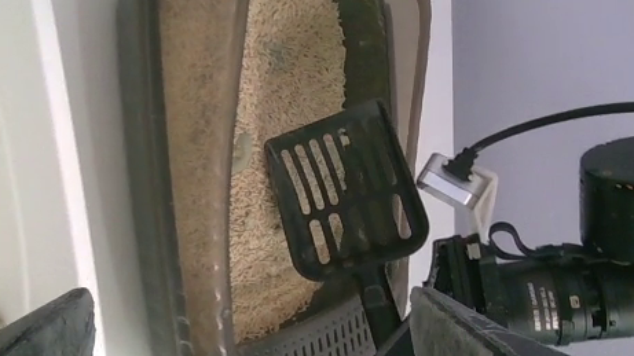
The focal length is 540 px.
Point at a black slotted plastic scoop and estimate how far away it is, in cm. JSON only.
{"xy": [344, 186], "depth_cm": 38.9}
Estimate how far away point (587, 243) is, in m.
0.322
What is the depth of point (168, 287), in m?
0.327
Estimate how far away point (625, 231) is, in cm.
29.7
